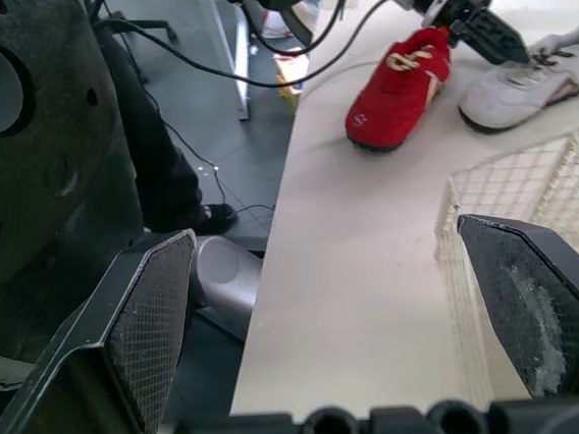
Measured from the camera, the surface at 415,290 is 0.326 meters away.
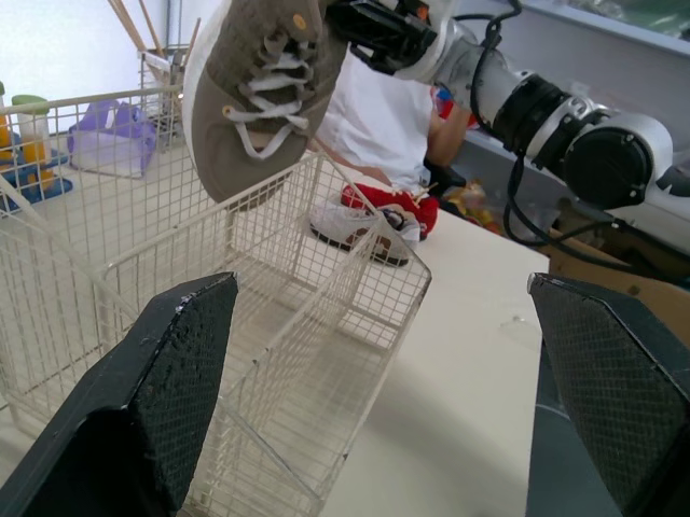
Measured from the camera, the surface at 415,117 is 1.185 meters away.
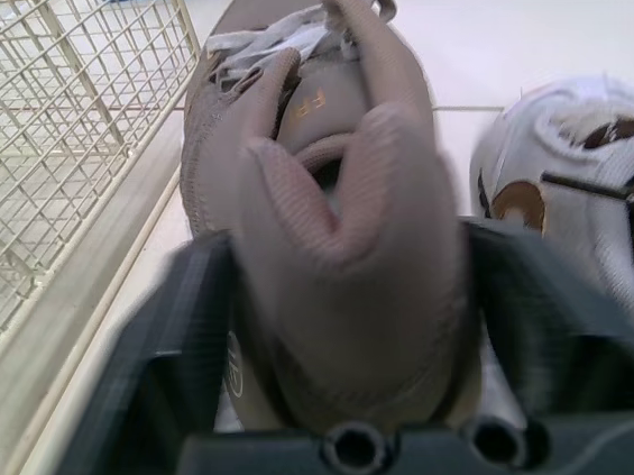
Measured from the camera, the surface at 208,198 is 0.114 meters away.
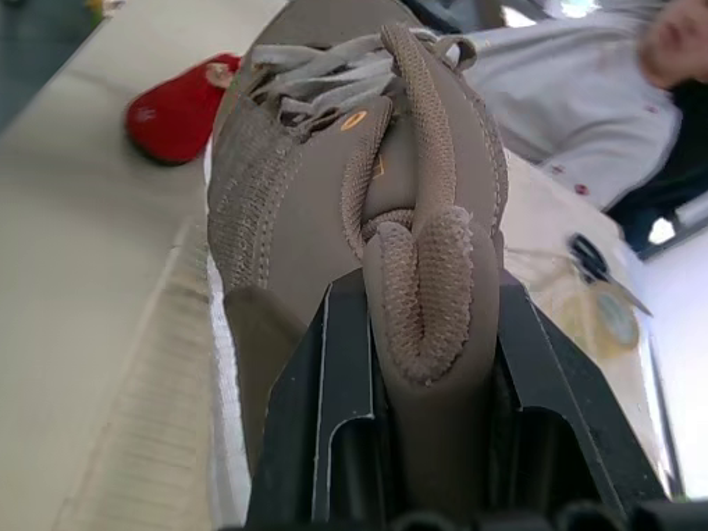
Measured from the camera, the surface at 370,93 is 0.129 meters away.
